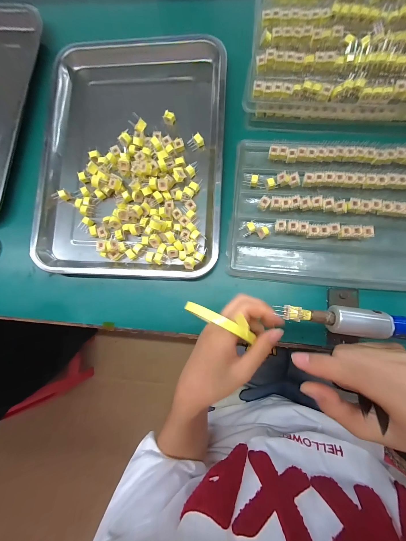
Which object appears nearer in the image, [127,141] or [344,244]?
[344,244]

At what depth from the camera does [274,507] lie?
0.637 feet

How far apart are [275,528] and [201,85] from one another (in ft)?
1.971

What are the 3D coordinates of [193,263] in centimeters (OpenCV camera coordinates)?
(-1.2, -0.8, 30.1)

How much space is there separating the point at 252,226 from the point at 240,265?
2.33 inches

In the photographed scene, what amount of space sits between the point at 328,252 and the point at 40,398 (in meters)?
1.081

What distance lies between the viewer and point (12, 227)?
36.2cm

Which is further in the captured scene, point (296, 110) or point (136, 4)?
point (136, 4)

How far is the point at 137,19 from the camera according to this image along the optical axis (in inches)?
22.73

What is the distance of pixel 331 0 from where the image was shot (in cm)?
31.1

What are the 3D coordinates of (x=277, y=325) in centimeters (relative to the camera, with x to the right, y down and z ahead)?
(8.8, 6.5, 22.9)

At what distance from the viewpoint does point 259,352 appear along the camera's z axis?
210mm

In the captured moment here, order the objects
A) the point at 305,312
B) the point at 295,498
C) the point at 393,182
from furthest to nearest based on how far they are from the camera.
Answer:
the point at 393,182 → the point at 295,498 → the point at 305,312

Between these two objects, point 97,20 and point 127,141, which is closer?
point 127,141

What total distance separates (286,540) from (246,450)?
0.092m

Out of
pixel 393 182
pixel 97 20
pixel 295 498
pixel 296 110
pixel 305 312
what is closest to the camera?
pixel 305 312

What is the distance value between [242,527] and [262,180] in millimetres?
417

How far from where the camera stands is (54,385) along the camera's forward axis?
83.1cm

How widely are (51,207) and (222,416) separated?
492mm

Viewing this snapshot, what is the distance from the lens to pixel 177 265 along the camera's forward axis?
1.070ft

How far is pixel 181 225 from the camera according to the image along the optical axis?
0.319 meters

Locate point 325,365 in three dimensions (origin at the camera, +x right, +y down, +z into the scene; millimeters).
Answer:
(97, 76, 152)

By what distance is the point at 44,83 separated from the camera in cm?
38.2
